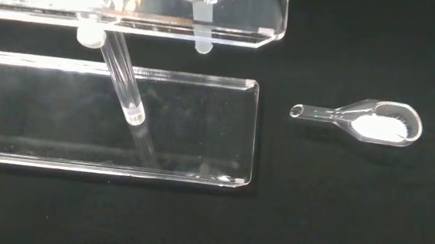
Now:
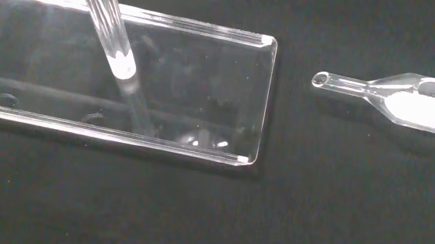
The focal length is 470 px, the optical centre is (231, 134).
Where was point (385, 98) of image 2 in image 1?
[352, 121]
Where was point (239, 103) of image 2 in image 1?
[232, 136]
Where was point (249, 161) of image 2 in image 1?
[245, 182]
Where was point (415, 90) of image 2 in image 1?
[373, 113]
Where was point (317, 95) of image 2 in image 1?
[296, 123]
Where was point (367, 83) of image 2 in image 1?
[334, 110]
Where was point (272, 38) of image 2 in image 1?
[254, 82]
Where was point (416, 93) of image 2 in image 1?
[374, 115]
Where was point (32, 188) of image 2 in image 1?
[68, 221]
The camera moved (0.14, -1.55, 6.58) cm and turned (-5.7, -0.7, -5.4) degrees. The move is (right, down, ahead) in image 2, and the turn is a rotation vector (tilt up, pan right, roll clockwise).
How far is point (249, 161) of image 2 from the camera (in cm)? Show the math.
In image 1: (245, 182)
Lens distortion: small
With the camera's turn undone = (245, 182) rotated by (5.7, 0.7, 5.4) degrees = (248, 137)
Disparity in y = 137 - 161 = -24 px
Pixels from centre = 137 - 134 = 3 px
Depth = (focal length * move down - pixels from centre * move ahead) / disparity = (470 * (-1.55) - 3 * 6.58) / (-24) = (-728.5 - 19.74) / (-24) = -748.24 / (-24) = 31.2 cm
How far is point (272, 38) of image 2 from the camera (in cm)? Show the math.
In image 1: (254, 82)
Lens distortion: small
With the camera's turn undone = (254, 82) rotated by (5.7, 0.7, 5.4) degrees = (267, 37)
Disparity in x = 267 - 272 = -5 px, too small to triangulate
Estimated depth ≈ 33.7 cm
